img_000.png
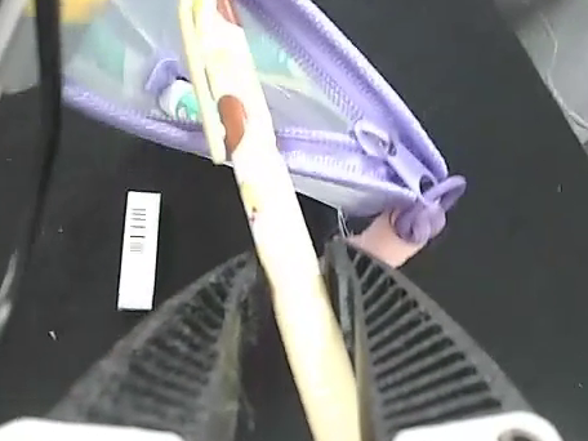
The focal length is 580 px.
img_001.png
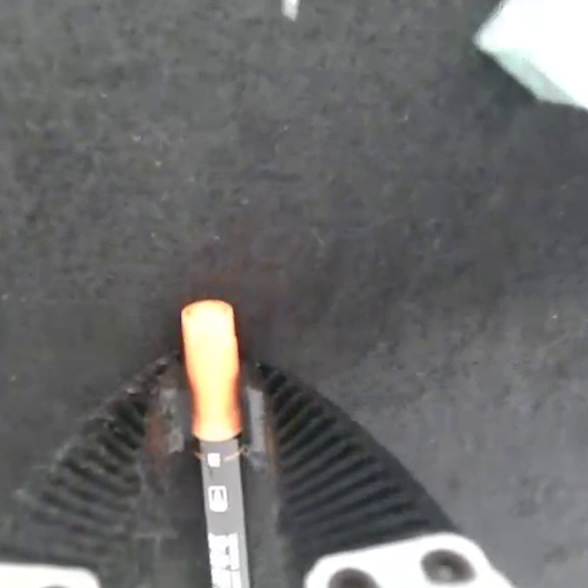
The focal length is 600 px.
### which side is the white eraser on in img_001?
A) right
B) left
A)

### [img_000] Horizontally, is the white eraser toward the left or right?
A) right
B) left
B)

